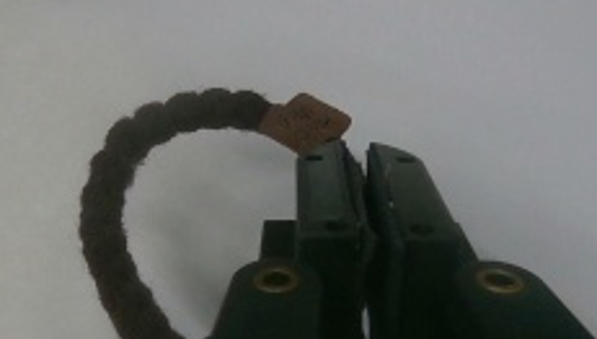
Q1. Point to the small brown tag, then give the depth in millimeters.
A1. (x=311, y=122), 114mm

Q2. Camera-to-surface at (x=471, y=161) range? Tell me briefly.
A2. Close to 168mm.

